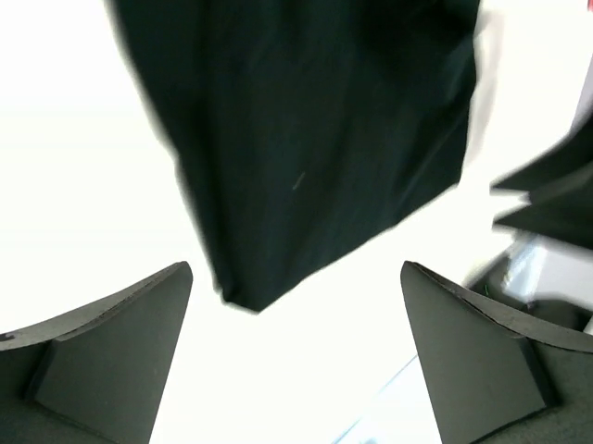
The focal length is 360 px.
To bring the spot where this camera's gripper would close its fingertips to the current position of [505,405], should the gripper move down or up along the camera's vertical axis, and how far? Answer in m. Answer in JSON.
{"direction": "down", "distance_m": 0.020}

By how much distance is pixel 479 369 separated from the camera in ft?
0.28

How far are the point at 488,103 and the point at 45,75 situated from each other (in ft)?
1.26

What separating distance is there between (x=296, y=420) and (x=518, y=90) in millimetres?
431

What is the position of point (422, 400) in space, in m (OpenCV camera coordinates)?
(0.206, 0.287, 0.600)

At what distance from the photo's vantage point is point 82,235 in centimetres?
16.2

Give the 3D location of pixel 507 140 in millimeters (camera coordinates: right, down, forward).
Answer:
(255, -107, 440)

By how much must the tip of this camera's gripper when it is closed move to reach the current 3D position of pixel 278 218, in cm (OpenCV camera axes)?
(-0.9, -2.2, 5.5)

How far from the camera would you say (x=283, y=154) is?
0.623ft

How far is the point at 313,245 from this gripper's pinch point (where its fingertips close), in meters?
0.09

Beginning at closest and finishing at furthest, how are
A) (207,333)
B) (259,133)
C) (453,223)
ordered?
(259,133), (207,333), (453,223)

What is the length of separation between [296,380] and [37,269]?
0.782 feet

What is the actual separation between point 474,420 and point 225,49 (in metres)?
0.16

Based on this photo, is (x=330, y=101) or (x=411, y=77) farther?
(x=411, y=77)

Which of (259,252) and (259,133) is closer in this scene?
(259,133)

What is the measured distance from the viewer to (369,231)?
0.907 feet

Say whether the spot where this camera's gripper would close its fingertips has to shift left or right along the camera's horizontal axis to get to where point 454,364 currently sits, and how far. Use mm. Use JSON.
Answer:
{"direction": "right", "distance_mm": 45}

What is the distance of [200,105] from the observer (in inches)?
6.23

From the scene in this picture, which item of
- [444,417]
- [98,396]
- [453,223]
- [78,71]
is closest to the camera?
[98,396]

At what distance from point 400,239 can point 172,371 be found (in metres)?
0.23

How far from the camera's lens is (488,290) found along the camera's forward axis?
55.3cm

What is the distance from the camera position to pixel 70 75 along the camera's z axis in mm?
137

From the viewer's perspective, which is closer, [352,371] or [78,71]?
[78,71]

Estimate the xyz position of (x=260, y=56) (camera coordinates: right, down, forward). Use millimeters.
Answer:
(-17, -78, 165)

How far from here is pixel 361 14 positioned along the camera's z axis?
205mm

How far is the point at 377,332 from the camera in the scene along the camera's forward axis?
0.40 metres

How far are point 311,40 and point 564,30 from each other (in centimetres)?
42.2
